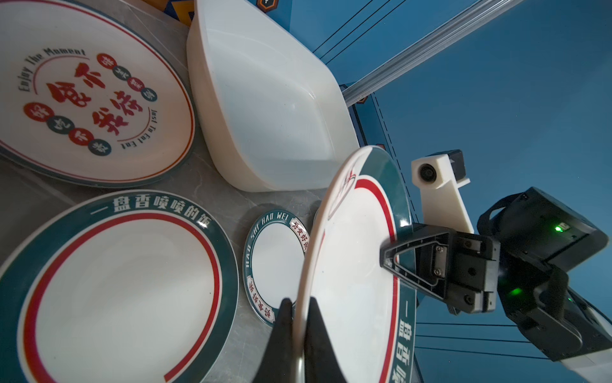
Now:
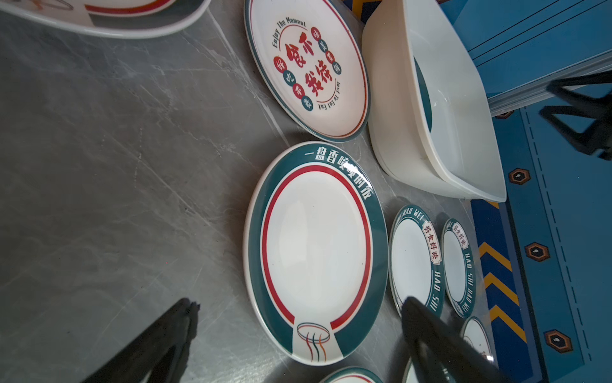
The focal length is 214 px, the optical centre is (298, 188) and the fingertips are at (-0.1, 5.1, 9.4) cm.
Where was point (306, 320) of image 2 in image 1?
out of view
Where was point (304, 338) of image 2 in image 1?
out of view
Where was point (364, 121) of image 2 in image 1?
[192, 146]
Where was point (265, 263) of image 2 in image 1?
[35, 364]
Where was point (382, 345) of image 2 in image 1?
[251, 356]
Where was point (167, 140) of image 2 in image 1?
out of view
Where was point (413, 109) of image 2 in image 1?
[226, 129]
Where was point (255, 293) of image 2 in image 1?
out of view
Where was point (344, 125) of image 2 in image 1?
[165, 158]
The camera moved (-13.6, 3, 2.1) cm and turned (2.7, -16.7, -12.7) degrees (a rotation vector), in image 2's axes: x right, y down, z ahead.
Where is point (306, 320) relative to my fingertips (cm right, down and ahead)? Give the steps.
Match in image 1: out of view, so can't triangulate
Estimated depth ≈ 20.4 cm
Right of the camera ≈ 0.7 cm
Down from the camera ≈ 11.8 cm
From the fingertips = (right, down, depth) - fingertips = (0.7, 11.8, 20.4) - (-0.1, 5.1, 9.4) = (0.8, 6.7, 11.0) cm
Would the fingertips close on that exact spot? no
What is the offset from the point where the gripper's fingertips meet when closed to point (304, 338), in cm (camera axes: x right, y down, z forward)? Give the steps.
Match in image 1: out of view, so can't triangulate
Estimated depth ≈ 19.0 cm
Right of the camera ≈ 0.5 cm
Down from the camera ≈ 12.5 cm
From the fingertips = (right, down, depth) - fingertips = (0.5, 12.5, 19.0) - (-0.1, 5.1, 9.4) = (0.6, 7.4, 9.6) cm
Would the fingertips close on that exact spot? no
